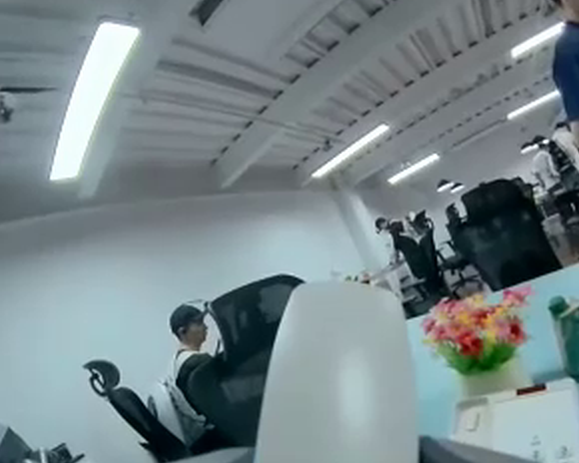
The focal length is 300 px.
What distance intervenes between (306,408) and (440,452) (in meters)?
0.045

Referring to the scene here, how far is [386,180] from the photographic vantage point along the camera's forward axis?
15.707 ft

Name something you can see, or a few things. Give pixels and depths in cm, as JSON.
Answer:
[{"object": "handset", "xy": [328, 438], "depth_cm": 7.5}]

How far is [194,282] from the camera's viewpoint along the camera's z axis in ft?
9.960

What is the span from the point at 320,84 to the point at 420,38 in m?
1.315

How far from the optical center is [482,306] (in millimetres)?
355

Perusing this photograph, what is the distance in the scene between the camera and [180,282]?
2.952 meters

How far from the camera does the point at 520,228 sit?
3.935 ft

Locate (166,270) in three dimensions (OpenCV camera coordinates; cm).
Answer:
(-121.2, 35.4, 292.8)

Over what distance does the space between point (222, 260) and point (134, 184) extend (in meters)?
1.222

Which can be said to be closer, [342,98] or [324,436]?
[324,436]

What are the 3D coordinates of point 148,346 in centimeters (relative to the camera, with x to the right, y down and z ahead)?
(-127.7, 96.6, 249.3)

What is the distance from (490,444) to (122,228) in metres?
3.212

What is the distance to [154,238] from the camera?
9.864 feet

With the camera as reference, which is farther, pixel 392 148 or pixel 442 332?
pixel 392 148

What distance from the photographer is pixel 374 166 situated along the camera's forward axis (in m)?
4.761

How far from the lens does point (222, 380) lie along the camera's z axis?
610 mm

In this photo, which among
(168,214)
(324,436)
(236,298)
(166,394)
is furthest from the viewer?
(168,214)
